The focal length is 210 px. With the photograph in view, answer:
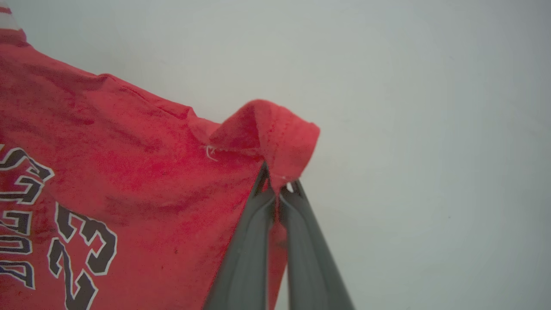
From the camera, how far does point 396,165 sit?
238 mm

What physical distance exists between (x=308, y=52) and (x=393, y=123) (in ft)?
0.426

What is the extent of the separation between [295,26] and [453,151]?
234mm

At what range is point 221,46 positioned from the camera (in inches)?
10.57

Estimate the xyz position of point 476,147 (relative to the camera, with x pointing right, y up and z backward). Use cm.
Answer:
(22.7, 0.5, -23.0)

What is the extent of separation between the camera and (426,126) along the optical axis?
9.30 inches

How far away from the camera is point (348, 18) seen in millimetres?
246

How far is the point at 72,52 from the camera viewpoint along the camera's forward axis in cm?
30.9

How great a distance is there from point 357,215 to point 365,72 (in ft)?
0.543

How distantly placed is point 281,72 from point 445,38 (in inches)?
7.45

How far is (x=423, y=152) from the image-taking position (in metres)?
0.236

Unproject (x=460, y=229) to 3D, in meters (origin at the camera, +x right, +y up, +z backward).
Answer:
(0.204, -0.086, -0.224)

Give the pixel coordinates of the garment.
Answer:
(129, 172)

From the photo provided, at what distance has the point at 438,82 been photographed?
0.233 meters

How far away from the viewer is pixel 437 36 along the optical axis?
0.761 feet
